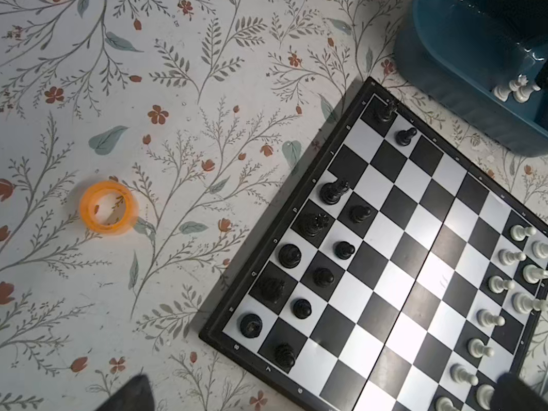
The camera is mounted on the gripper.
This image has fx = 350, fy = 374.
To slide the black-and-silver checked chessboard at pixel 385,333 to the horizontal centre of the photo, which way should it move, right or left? Left
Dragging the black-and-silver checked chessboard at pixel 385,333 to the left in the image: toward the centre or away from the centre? Toward the centre
